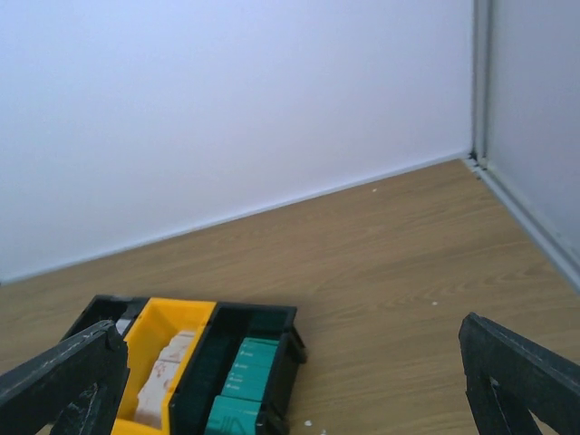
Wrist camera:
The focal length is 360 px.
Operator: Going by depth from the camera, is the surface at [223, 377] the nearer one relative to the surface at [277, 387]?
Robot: no
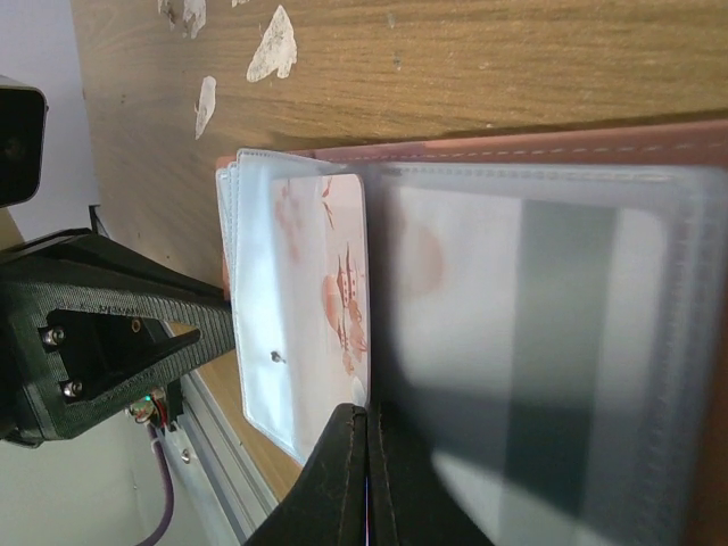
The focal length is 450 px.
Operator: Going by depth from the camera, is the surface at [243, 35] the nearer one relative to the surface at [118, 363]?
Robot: yes
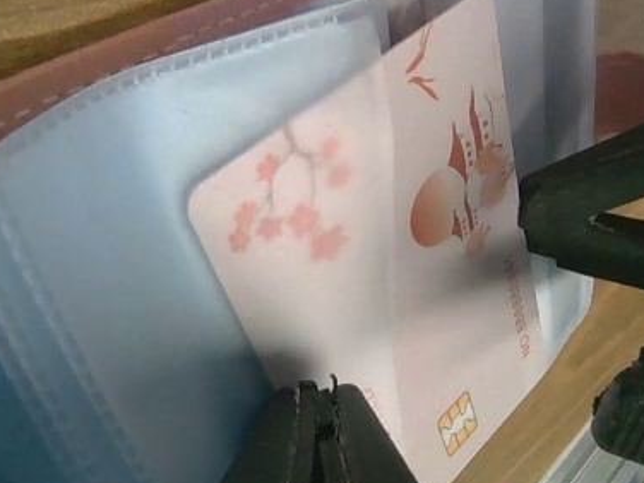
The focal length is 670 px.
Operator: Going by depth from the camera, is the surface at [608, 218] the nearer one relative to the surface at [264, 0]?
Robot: no
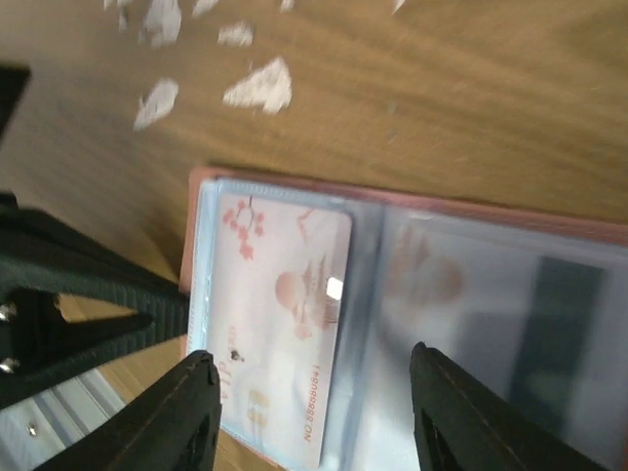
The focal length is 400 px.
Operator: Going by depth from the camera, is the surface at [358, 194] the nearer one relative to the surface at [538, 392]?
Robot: no
